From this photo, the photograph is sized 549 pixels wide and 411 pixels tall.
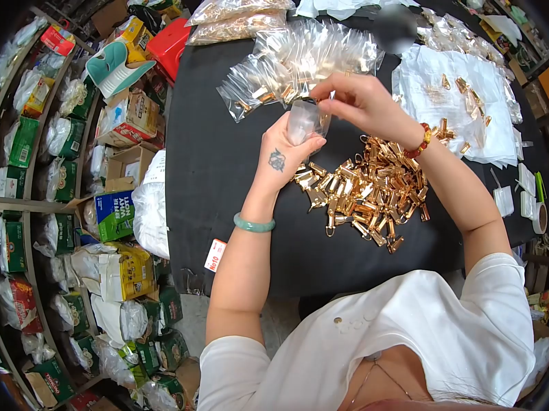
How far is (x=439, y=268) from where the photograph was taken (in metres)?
0.290

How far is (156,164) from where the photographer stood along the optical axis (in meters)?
0.426

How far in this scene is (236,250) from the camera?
0.930ft

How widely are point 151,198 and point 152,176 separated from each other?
59mm

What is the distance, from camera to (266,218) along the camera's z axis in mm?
293

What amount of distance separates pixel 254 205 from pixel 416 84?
15.48 inches

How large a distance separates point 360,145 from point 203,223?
30.2 centimetres

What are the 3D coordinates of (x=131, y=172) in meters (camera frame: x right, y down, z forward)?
(-0.931, -0.225, 1.137)

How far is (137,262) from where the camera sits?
78.5cm

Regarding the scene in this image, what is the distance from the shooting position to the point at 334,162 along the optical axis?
333 millimetres

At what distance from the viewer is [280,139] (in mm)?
268

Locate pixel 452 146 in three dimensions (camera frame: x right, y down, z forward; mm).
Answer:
(350, -122, 292)

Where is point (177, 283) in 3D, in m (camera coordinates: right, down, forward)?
(-0.184, 0.146, 0.350)

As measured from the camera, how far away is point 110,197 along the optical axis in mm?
732

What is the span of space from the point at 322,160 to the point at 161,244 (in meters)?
0.372

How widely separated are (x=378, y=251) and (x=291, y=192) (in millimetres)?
174

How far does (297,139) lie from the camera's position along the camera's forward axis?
0.892ft

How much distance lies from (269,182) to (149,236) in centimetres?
31.5
